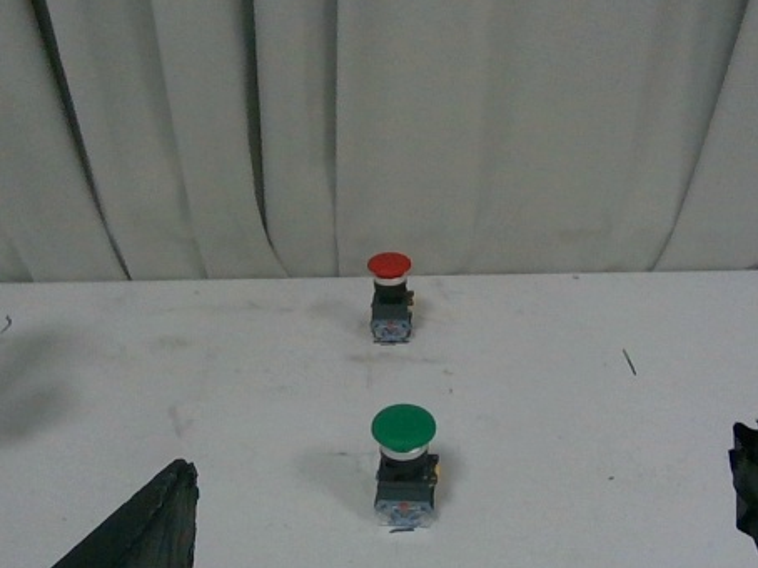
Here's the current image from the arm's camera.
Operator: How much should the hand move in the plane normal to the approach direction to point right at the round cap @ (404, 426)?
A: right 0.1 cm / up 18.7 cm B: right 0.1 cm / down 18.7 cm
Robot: B: right 0.1 cm / down 18.7 cm
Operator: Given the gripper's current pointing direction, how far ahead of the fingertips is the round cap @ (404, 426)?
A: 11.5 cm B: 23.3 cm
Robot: B: 23.3 cm
